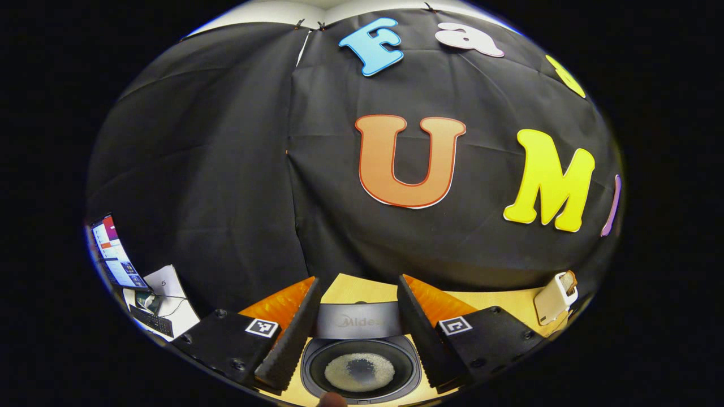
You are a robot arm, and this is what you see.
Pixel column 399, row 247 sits 51.4 centimeters from the camera.
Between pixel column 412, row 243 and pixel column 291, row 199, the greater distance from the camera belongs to pixel column 291, row 199.
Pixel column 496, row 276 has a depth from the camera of 40.6 centimeters.
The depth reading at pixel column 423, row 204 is 45.7 centimeters.
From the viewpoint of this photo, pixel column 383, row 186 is 49.4 centimeters away.
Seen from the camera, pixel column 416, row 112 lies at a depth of 40.7 centimeters.
